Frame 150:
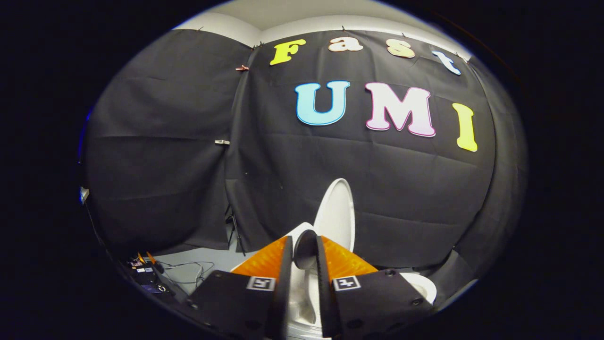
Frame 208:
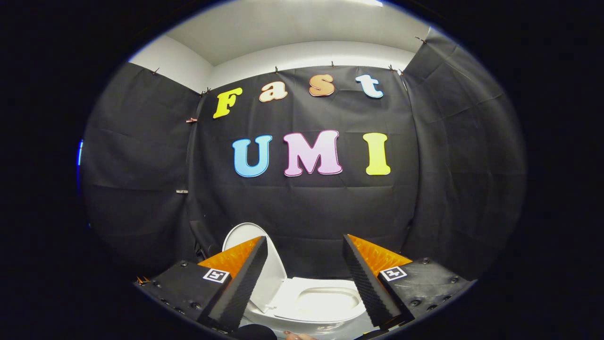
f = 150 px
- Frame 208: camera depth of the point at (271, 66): 48.4 inches
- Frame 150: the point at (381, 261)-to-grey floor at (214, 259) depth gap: 7.6 inches
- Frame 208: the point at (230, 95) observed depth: 47.6 inches
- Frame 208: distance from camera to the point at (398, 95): 35.8 inches
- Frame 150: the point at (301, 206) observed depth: 34.7 inches
